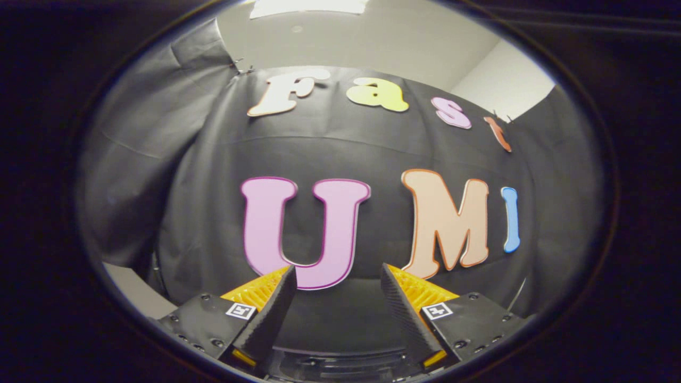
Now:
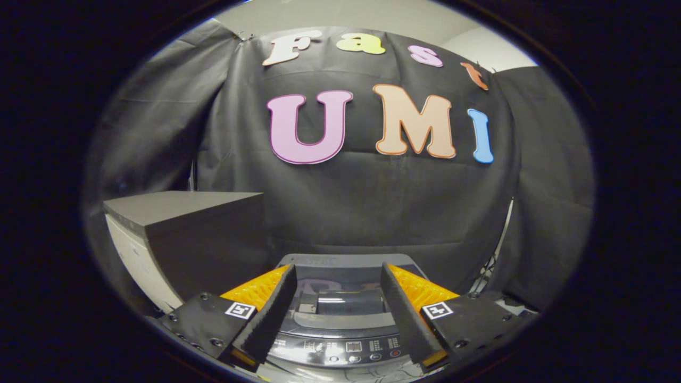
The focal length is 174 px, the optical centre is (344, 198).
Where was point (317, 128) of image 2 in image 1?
[312, 243]
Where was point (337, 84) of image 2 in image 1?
[345, 164]
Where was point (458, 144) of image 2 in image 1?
[491, 241]
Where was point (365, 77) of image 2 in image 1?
[386, 153]
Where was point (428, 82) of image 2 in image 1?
[461, 157]
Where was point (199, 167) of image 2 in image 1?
[161, 251]
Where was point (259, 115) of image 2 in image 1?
[233, 201]
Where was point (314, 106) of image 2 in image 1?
[309, 204]
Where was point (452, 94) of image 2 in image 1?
[486, 171]
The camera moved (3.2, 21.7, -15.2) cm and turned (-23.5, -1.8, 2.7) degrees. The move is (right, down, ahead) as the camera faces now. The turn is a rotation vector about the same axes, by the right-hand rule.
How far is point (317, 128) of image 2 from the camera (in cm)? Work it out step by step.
Same point in image 1: (312, 243)
Lens distortion: too large to triangulate
Depth by eye ~ 52.4 cm
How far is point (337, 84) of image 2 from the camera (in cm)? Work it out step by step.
Same point in image 1: (345, 164)
Lens distortion: too large to triangulate
Depth by eye ~ 49.1 cm
